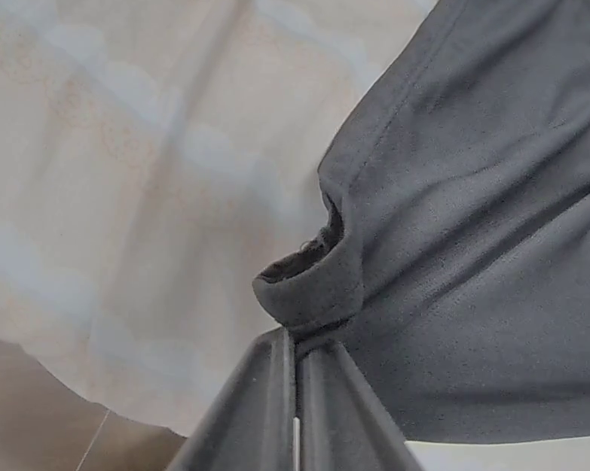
Which lies at a shorter distance from the camera: the spot at column 541, row 22 or the spot at column 111, row 3?
(1) the spot at column 111, row 3
(2) the spot at column 541, row 22
=> 1
distance from camera to the spot at column 544, row 368?
(1) 0.92 metres
(2) 0.43 metres
(3) 1.96 metres
(4) 0.20 metres
=> 4
Work out whether the spot at column 410, row 55 or the spot at column 141, row 461 is the more distant one.
(1) the spot at column 141, row 461
(2) the spot at column 410, row 55
=> 1
